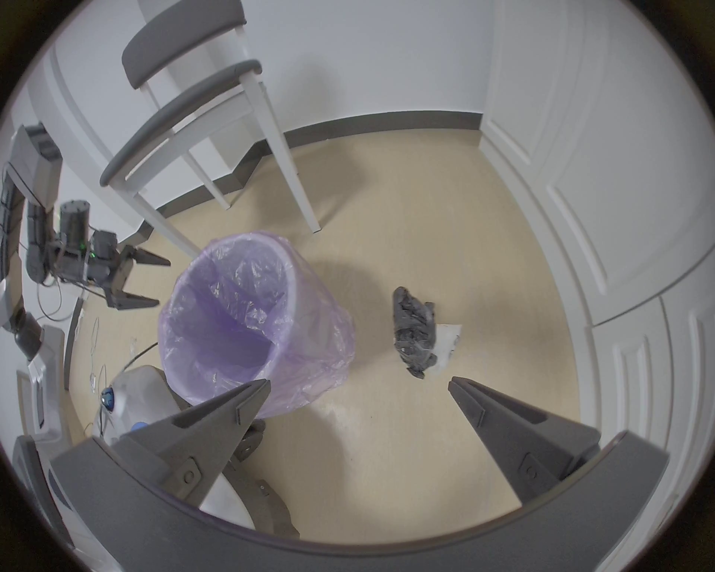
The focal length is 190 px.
In this image, the depth of pixel x=313, y=324 is roughly 20.7 cm.
Judging by eye, pixel x=359, y=453 is 30.0 cm from the camera.
Checking pixel x=467, y=334 against pixel x=225, y=142, the farther from the camera turns out to be pixel x=225, y=142.
Relative to the camera, pixel x=181, y=314 sits at a depth of 22.5 cm.
